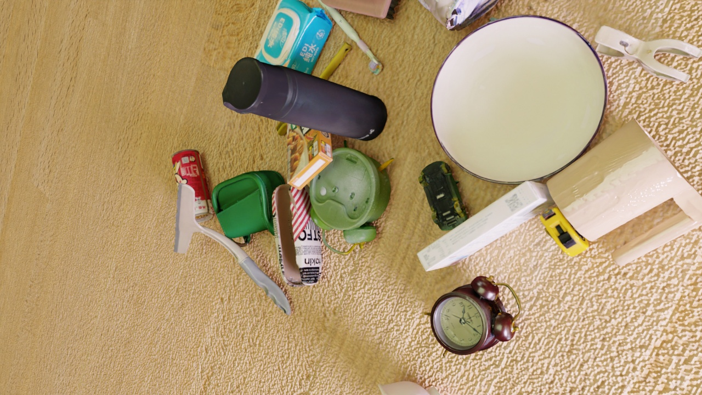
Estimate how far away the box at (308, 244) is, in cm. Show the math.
Edge pixels: (286, 184), (298, 286)
True size across the view ≈ 16.1 cm
Apparent size = √((298 - 286)² + (286 - 184)²) = 103 px
Focal length ≈ 500 px
Depth = focal length · true size / apparent size = 500 · 16.1 / 103 = 78.2 cm
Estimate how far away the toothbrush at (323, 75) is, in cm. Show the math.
Edge pixels: (348, 43), (278, 134)
True size across the view ≈ 18.3 cm
Apparent size = √((348 - 278)² + (134 - 43)²) = 115 px
Depth = focal length · true size / apparent size = 500 · 18.3 / 115 = 79.6 cm
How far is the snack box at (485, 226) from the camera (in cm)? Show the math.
Edge pixels: (421, 264), (546, 187)
True size across the view ≈ 17.2 cm
Apparent size = √((546 - 421)² + (264 - 187)²) = 147 px
Depth = focal length · true size / apparent size = 500 · 17.2 / 147 = 58.5 cm
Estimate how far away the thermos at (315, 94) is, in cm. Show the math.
Edge pixels: (226, 80), (385, 124)
True size across the view ≈ 21.6 cm
Apparent size = √((385 - 226)² + (124 - 80)²) = 165 px
Depth = focal length · true size / apparent size = 500 · 21.6 / 165 = 65.5 cm
